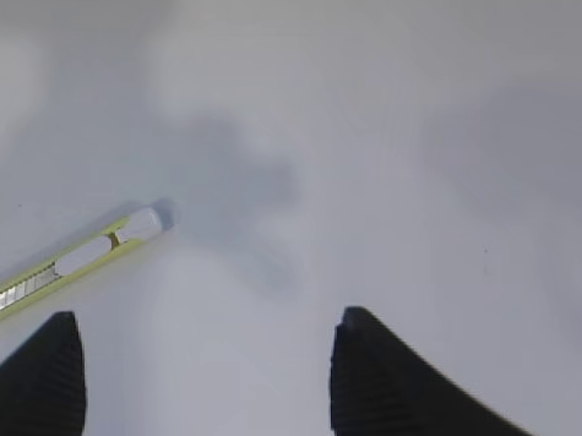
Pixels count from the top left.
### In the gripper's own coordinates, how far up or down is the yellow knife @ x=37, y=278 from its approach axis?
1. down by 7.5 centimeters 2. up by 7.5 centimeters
1.

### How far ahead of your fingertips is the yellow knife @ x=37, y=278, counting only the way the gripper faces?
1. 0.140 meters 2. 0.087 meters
1.

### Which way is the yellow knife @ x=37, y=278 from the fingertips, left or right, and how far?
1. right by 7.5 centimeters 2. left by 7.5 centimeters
2.

